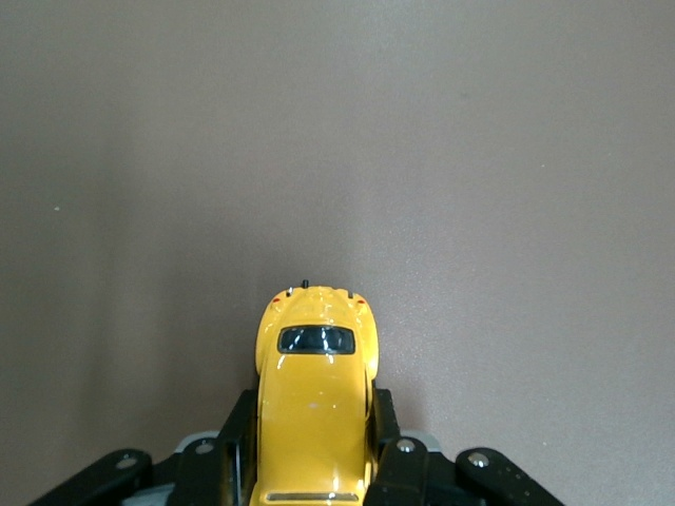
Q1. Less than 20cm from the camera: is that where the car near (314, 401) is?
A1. Yes.

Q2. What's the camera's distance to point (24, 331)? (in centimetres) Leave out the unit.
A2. 16

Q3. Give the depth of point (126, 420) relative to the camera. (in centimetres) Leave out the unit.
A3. 16

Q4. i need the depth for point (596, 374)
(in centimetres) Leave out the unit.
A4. 17

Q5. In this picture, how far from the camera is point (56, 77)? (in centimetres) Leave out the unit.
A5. 18

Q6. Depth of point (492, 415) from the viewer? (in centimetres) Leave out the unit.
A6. 16

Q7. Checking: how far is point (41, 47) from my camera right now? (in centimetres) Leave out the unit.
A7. 18

